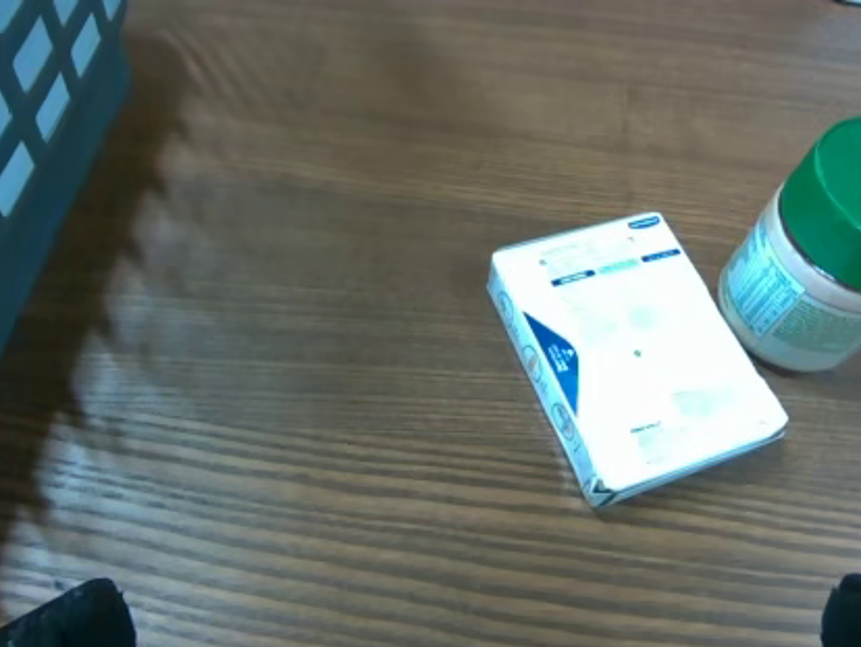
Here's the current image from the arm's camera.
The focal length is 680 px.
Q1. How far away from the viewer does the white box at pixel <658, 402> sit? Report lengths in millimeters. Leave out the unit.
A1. 249

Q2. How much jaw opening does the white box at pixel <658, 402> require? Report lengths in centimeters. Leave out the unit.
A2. 7.9

